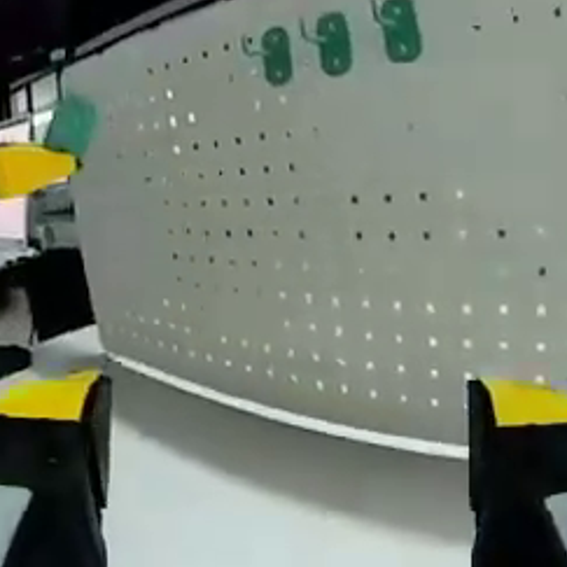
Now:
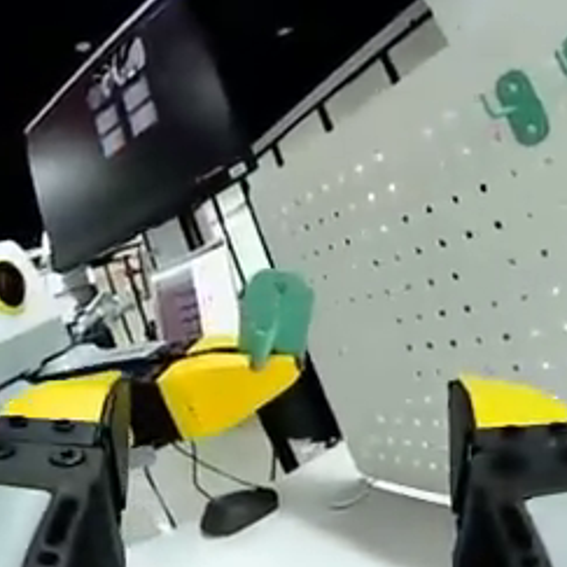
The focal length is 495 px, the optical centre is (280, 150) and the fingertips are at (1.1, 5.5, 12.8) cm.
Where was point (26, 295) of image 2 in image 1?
out of view
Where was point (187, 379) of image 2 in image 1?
[6, 156]
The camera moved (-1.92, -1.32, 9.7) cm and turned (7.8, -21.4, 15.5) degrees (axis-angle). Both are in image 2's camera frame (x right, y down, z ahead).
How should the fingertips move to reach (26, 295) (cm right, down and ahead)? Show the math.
In image 1: out of view, so can't triangulate
Depth ≈ 20.5 cm
Right of the camera ≈ -12.0 cm
Down from the camera ≈ 6.8 cm
Offset = (right, down, depth) - fingertips = (-12.0, 6.8, 20.5) - (1.1, 5.5, 12.8) = (-13.1, 1.3, 7.7) cm
If I closed now, would that point be between the fingertips? no
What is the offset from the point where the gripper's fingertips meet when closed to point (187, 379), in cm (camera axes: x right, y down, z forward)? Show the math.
In image 1: (6, 156)
Lens distortion: large, but it has little effect on this depth
With the camera's turn undone = (6, 156) rotated by (-7.8, 21.4, -15.5) degrees = (228, 262)
Disparity in y = 262 - 379 = -117 px
Pixels from centre = 262 - 150 = 112 px
Depth = (focal length × move down - pixels from centre × move ahead) / disparity = (495 × (-1.32) - 112 × 9.7) / (-117) = (-653.4 - 1086.4) / (-117) = -1739.8 / (-117) = 14.9 cm
Right of the camera ≈ -3.1 cm
Down from the camera ≈ 7.5 cm
Offset = (right, down, depth) - fingertips = (-3.1, 7.5, 14.9) - (1.1, 5.5, 12.8) = (-4.2, 2.0, 2.1) cm
If I closed now, would that point be between the fingertips? no
